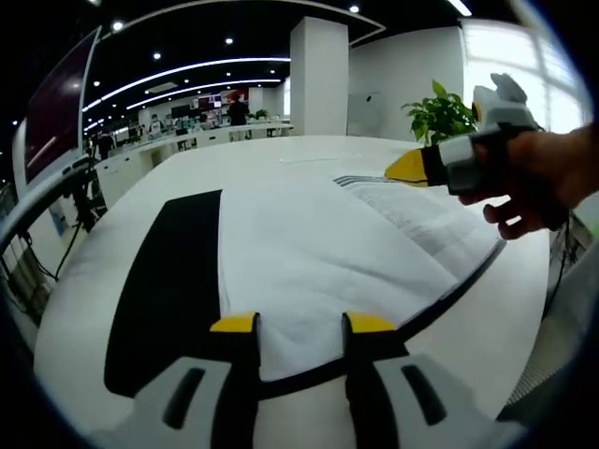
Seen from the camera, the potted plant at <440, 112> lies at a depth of 0.592 m.
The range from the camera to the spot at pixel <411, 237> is 0.187 m.
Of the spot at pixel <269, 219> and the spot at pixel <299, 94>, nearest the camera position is the spot at pixel <269, 219>.
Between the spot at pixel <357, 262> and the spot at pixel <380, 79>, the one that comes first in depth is the spot at pixel <357, 262>.
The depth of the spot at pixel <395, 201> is 0.261 m.
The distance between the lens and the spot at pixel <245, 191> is 0.312 m.
